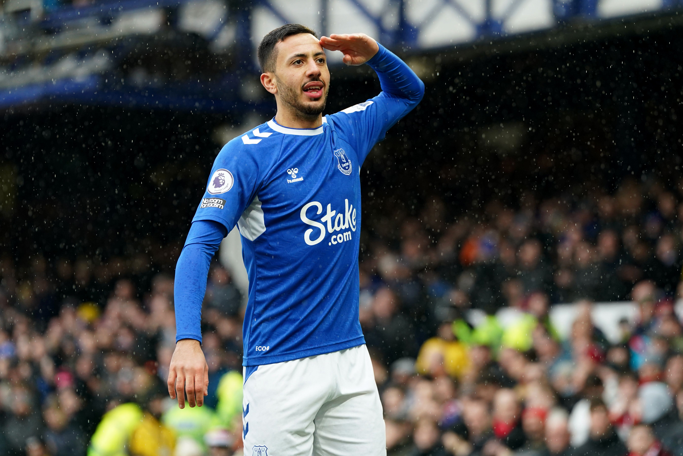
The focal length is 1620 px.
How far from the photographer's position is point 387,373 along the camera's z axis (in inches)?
582

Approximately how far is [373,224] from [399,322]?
5.38 m

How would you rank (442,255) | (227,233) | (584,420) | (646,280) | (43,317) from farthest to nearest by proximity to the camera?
(43,317), (442,255), (646,280), (584,420), (227,233)

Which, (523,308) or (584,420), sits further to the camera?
(523,308)

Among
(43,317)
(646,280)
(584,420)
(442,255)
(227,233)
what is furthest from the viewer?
(43,317)

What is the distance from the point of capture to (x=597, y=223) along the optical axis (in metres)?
15.5

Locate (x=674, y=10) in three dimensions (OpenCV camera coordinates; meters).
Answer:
(3.04, -1.98, 14.82)

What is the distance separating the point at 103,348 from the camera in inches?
732

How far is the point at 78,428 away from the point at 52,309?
6492 millimetres

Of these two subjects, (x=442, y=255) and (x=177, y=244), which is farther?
(x=177, y=244)

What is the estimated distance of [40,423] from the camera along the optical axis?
1689cm

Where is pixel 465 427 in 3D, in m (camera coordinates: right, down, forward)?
(1.00, 1.60, 13.02)

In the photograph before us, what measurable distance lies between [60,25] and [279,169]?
640 inches

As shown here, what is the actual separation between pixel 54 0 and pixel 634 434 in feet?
42.8

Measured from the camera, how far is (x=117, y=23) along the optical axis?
67.3 feet

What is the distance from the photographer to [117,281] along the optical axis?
22.5 m

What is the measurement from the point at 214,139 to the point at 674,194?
10591mm

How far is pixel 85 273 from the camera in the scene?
2412 cm

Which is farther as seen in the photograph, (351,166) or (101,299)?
(101,299)

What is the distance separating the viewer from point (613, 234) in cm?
1481

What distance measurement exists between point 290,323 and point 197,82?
15498mm

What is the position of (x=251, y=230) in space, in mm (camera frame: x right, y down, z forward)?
(-311, 7, 5621)

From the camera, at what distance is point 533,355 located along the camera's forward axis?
1332cm
